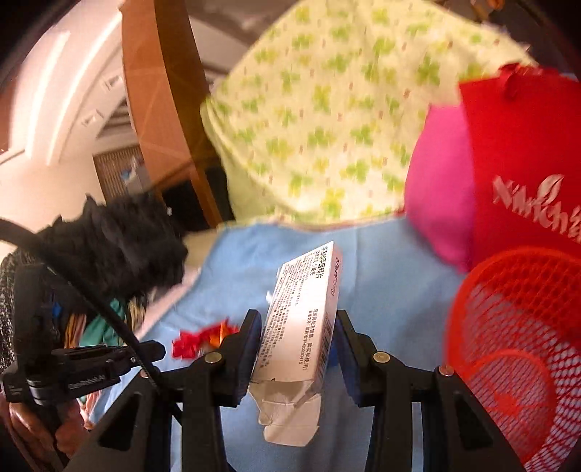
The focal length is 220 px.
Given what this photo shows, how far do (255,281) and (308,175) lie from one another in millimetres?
556

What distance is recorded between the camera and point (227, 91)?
2.949 feet

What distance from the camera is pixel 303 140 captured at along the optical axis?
2.942 feet

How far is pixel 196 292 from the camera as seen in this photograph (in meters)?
0.62

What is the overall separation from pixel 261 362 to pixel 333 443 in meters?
0.18

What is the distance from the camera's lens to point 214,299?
1.798 feet

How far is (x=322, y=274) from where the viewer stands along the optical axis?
126 mm

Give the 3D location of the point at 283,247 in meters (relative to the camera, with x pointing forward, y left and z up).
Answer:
(0.685, 0.036, 0.026)

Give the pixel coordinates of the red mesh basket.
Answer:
[516,356]

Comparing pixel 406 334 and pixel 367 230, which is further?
pixel 367 230

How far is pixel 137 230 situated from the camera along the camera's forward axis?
26.86 inches

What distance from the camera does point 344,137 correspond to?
2.754ft

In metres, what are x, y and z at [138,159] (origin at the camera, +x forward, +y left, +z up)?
(3.216, 2.994, 1.867)

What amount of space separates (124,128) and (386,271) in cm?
509.2

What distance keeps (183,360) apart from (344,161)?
0.89 m

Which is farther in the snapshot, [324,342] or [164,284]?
[164,284]

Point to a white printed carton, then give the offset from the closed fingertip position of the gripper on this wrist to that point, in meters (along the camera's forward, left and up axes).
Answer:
(304, 297), offset (-0.012, -0.004, 0.014)

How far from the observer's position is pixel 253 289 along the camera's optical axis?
0.53 meters

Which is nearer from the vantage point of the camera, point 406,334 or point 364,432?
point 364,432
